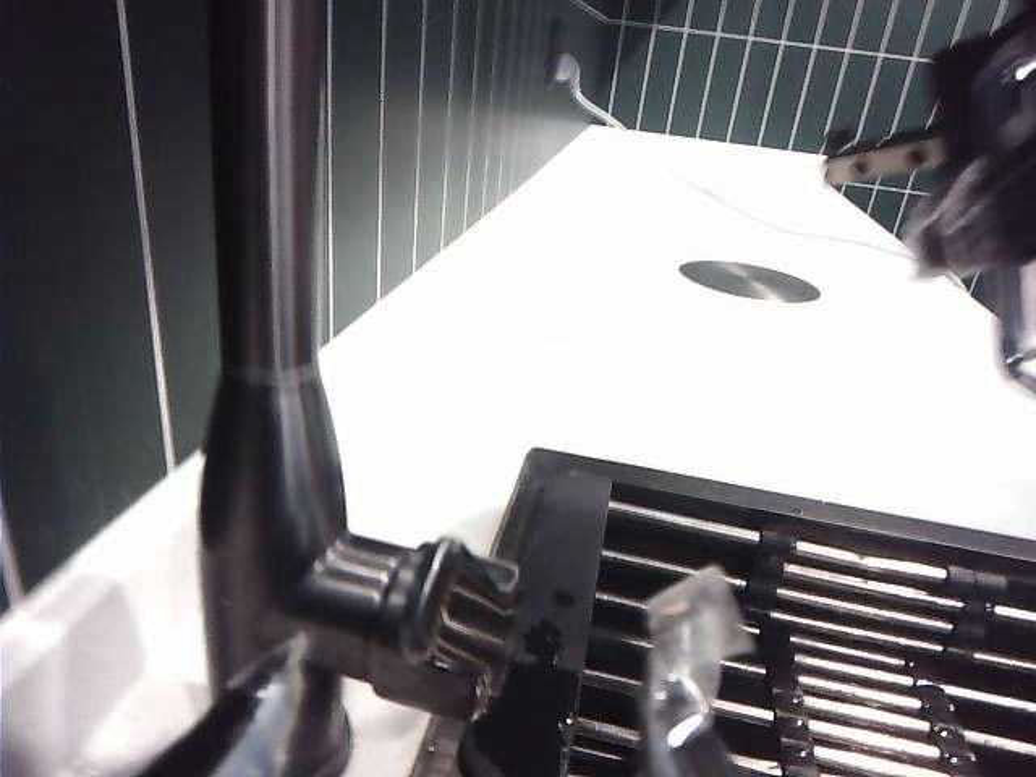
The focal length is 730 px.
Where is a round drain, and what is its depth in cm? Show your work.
Pixel: (735, 279)
Opposite edges: (680, 267), (820, 295)
Apparent size = sqrt((820 - 680)**2 + (295 - 267)**2) = 143 px
Actual size ~ 16.8 cm
Depth = focal length * actual size / apparent size = 730 * 16.8 / 143 = 85.8 cm
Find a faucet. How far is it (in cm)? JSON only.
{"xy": [314, 602], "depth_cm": 19.8}
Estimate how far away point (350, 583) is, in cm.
19.8
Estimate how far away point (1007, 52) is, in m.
0.190
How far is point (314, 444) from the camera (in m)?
0.194
